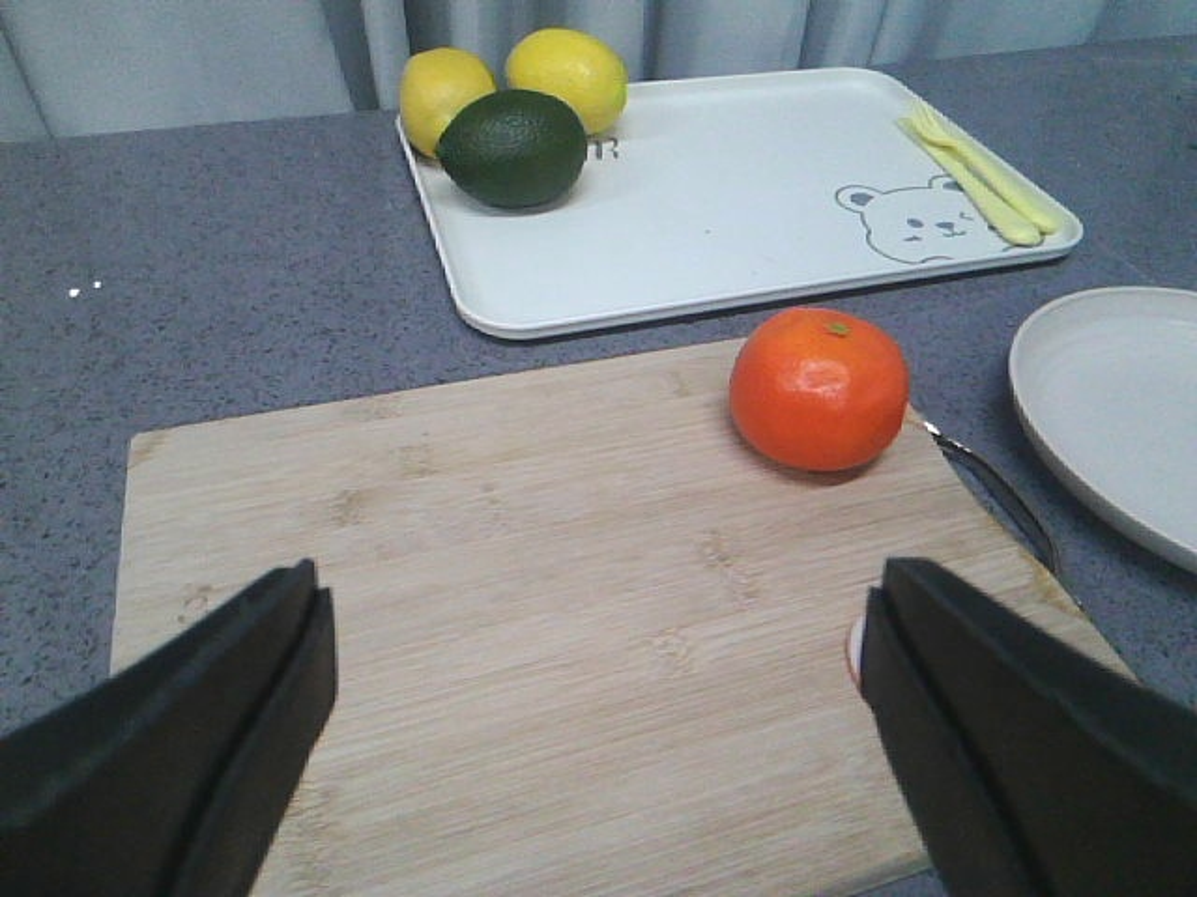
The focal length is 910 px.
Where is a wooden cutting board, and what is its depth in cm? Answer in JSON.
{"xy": [595, 606], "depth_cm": 32.5}
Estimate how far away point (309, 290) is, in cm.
48.1
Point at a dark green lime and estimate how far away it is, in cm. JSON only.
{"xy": [513, 148], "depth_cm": 50.6}
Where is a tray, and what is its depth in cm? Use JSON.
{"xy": [734, 191], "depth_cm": 58.0}
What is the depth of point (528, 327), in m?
0.45
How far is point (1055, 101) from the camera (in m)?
0.72
